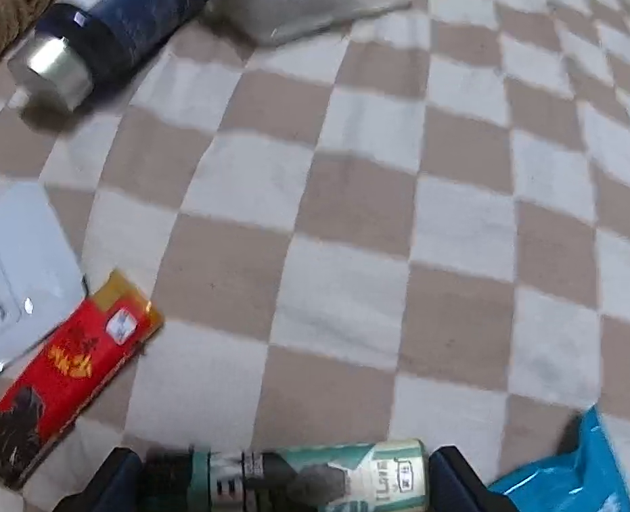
depth of the point at <45, 422> (cm) = 10
range to the point at <232, 290> (cm) = 13
camera range to the point at <610, 202> (cm) = 15
the point at <34, 366> camera depth (cm) = 10
lens-to-point at <354, 53> distance (cm) = 18
